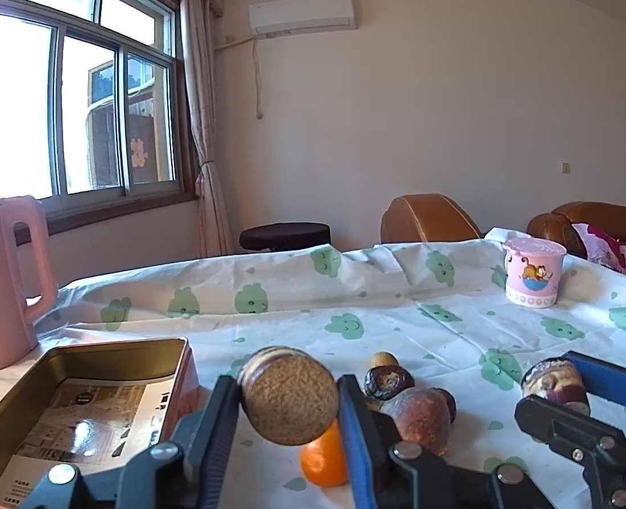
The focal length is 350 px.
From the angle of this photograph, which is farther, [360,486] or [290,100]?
[290,100]

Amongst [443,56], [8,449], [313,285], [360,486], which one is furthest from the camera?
[443,56]

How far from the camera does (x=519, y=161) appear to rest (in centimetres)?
234.1

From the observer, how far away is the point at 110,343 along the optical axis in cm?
27.0

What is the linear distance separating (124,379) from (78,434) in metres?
0.082

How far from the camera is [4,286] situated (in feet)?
1.000

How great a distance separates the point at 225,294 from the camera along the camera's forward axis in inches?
17.70

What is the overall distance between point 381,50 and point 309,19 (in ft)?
1.936

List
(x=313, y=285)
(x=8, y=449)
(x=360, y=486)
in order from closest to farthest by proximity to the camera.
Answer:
1. (x=360, y=486)
2. (x=8, y=449)
3. (x=313, y=285)

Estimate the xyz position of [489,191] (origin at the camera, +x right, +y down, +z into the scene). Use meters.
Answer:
(1.365, -0.514, 2.427)

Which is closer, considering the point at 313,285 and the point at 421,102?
the point at 313,285

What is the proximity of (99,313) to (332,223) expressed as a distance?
7.519ft

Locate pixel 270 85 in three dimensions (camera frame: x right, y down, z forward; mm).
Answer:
(-301, -1325, 2472)

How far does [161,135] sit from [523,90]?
2774 mm

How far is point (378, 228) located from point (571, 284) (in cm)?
216.5

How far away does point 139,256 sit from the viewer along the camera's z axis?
5.605 feet

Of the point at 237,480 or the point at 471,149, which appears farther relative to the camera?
the point at 471,149

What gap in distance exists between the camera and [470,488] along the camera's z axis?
0.206 feet

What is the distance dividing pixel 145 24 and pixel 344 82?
154.7 cm

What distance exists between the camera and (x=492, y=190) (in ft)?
7.944

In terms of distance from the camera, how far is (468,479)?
6.6 cm

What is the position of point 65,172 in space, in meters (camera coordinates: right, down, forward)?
(-1.077, -0.404, 1.225)

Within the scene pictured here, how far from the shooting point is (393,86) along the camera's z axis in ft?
7.752
